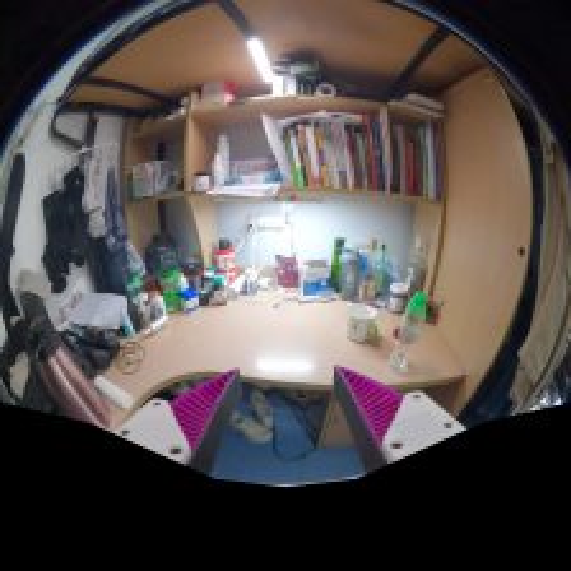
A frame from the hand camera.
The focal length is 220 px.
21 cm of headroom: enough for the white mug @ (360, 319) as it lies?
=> Yes
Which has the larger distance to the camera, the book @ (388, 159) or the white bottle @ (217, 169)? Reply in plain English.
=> Comparing how far the book @ (388, 159) and the white bottle @ (217, 169) are from the camera, the farther is the white bottle.
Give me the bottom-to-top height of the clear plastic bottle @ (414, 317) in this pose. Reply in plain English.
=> The clear plastic bottle @ (414, 317) stands 21.4 cm high.
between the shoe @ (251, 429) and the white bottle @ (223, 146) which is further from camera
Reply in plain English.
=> Checking the shoe @ (251, 429) against the white bottle @ (223, 146), the farther from the camera turns out to be the shoe.
